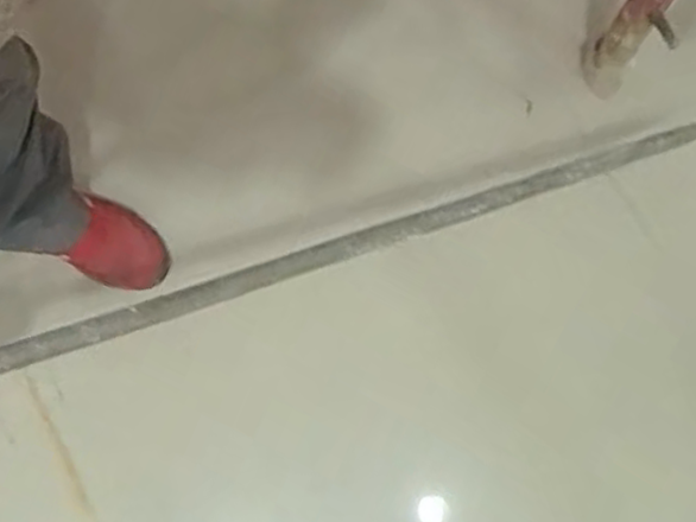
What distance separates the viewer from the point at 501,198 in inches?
32.07

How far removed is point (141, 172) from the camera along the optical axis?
1147mm

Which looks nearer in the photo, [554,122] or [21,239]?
[21,239]

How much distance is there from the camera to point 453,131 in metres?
1.15

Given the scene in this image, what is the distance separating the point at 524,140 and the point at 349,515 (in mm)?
576

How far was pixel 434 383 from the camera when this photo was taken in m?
1.29

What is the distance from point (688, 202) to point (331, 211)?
0.48m

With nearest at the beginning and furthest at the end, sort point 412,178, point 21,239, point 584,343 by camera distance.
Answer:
point 21,239, point 412,178, point 584,343

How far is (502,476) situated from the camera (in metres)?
1.23

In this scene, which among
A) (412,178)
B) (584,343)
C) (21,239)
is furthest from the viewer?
(584,343)

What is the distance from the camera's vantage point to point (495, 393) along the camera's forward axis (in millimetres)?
1271

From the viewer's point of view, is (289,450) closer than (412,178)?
No

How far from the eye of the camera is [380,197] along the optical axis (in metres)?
1.13

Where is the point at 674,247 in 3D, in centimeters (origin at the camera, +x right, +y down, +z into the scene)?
(43.8, -1.8, 120.8)

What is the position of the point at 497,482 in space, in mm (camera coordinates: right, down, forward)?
(207, 311, 1230)

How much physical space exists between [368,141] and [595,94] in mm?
312

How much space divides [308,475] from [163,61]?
62.8 centimetres

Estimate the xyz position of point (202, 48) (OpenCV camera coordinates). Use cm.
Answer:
(-20.1, -29.4, 117.6)

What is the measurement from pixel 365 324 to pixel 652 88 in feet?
1.69

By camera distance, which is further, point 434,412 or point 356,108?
point 434,412

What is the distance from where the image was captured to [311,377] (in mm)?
1304

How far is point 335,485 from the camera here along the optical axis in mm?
1251
